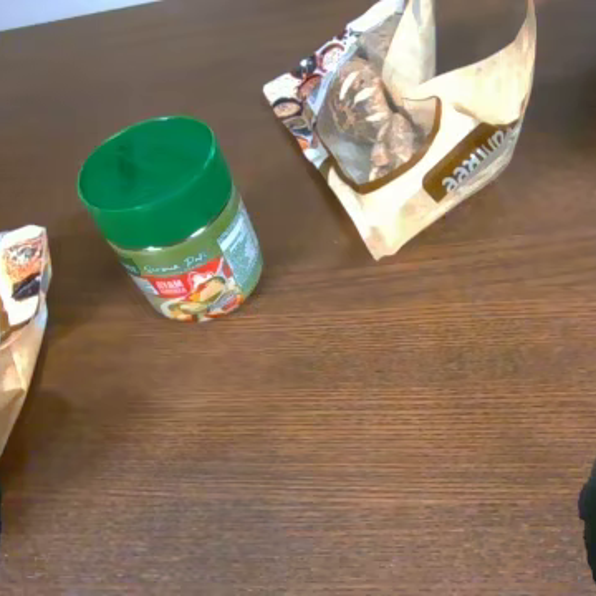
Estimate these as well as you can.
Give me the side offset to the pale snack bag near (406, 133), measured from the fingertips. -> Right: 5.1 cm.
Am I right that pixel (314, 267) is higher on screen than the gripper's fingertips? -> Yes.
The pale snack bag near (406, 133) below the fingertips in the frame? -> No.
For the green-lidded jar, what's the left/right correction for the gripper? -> Left: 6.7 cm.
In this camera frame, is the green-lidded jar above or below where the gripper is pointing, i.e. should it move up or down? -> Up.
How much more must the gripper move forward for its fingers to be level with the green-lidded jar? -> 15.6 cm.
